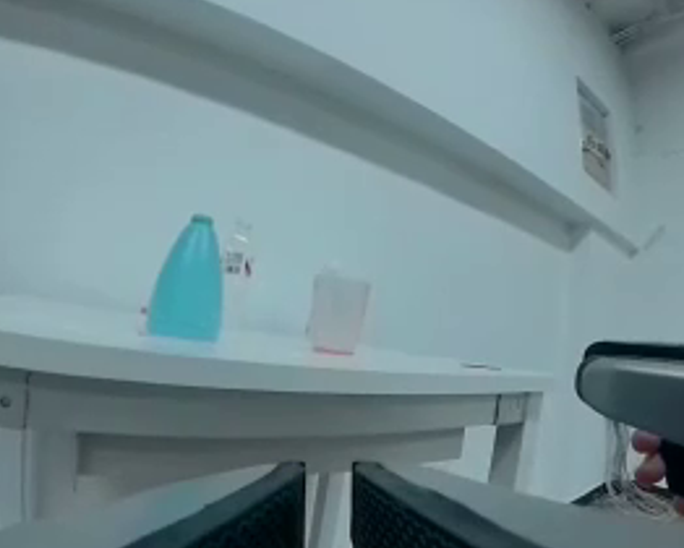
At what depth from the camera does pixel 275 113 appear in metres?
1.006

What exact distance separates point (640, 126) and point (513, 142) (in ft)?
5.539

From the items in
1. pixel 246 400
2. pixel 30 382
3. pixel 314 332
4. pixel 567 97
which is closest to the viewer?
pixel 30 382

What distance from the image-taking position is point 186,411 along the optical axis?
29.7 cm

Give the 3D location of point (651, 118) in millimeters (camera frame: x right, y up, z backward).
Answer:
(2060, 1025, -2152)

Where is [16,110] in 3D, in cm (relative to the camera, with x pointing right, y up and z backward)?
(-69.7, 35.4, -66.2)

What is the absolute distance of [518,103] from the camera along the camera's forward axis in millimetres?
1418

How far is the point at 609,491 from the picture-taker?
1.857m

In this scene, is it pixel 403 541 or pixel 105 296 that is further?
pixel 105 296

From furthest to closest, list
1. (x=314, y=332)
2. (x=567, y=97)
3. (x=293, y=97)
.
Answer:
(x=567, y=97), (x=293, y=97), (x=314, y=332)

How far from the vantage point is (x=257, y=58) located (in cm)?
95.6

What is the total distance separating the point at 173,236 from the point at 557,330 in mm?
1719

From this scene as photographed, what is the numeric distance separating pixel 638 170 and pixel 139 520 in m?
3.000

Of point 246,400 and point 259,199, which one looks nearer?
point 246,400

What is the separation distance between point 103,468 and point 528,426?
56.9 centimetres

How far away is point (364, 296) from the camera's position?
0.530 metres

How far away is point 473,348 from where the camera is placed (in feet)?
4.617

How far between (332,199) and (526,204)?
100.4cm

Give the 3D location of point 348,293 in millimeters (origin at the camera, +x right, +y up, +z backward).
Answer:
(9, -26, -519)

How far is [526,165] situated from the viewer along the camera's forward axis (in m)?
1.403

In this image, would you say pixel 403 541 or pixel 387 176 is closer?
pixel 403 541

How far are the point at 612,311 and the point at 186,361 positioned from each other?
2366 millimetres

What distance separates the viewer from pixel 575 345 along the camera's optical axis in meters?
1.810
